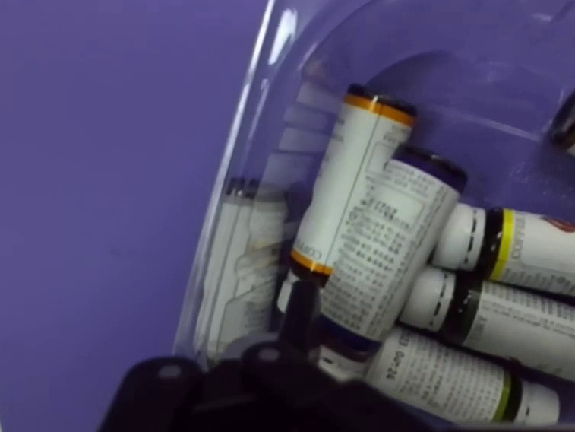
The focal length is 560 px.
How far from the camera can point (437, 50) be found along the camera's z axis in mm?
183

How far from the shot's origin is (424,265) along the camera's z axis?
0.163m

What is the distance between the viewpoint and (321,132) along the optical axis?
0.644 ft

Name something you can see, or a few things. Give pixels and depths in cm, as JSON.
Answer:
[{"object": "plain-labelled bottle", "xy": [540, 335], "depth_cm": 16.4}, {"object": "green-banded bottle", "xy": [441, 377], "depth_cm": 17.5}]

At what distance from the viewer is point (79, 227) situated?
22.1cm

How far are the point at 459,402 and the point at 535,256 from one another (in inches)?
2.12

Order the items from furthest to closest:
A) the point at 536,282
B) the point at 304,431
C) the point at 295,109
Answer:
the point at 295,109 → the point at 536,282 → the point at 304,431

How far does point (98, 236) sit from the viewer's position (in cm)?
22.0

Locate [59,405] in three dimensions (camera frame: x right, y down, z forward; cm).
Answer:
(-8.9, 7.5, 23.4)

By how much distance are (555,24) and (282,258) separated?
0.118 metres

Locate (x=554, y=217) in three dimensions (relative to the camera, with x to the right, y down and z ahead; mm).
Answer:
(92, 0, 182)

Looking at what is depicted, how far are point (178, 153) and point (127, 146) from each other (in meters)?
0.018

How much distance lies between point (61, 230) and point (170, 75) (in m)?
0.072

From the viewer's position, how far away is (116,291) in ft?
0.728

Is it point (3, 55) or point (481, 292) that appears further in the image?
point (3, 55)

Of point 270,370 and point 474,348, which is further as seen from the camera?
point 474,348

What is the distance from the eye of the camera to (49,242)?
0.224 metres

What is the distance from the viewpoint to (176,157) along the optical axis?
209mm
